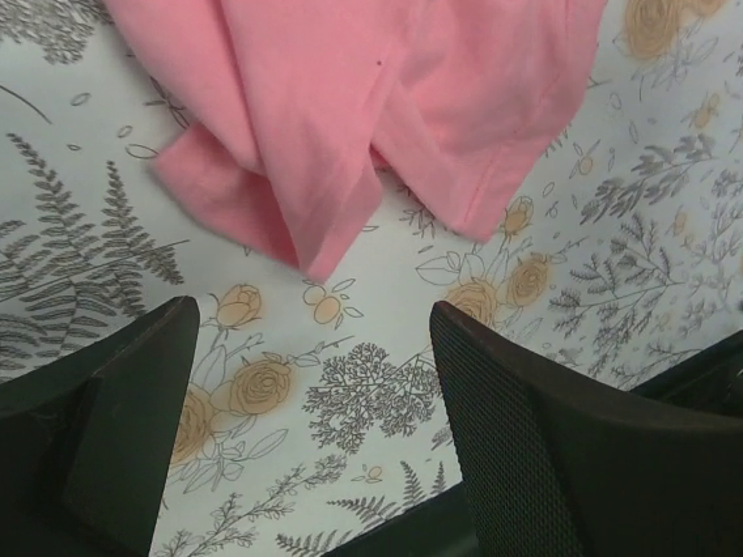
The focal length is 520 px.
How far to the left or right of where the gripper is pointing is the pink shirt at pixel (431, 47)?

Right by 0.040 metres

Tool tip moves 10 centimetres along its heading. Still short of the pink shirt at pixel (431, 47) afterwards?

No

